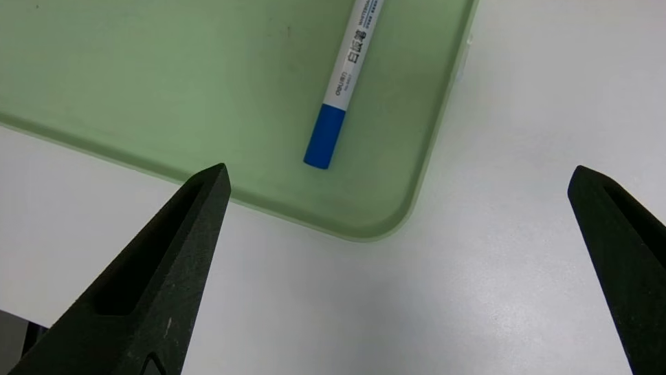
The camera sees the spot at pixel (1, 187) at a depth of 14in.
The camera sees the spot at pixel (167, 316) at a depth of 3in.
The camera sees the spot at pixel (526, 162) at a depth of 10in.
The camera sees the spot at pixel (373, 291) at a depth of 11in.
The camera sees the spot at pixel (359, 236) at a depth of 11in.
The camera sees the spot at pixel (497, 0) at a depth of 10in.
